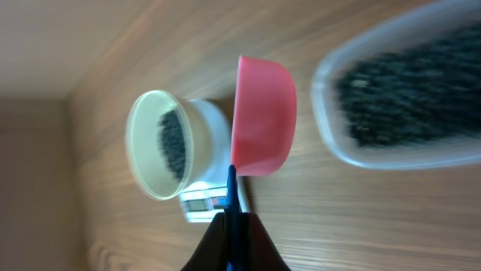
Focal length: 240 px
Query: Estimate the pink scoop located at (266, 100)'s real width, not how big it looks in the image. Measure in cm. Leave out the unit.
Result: 3.4
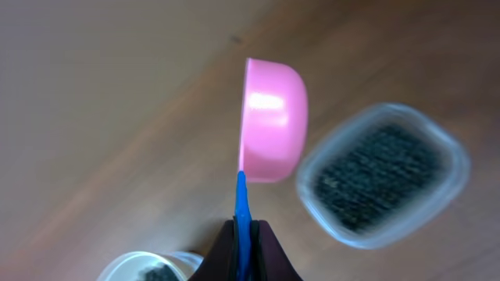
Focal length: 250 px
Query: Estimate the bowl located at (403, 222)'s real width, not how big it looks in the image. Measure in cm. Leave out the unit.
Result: 16.1
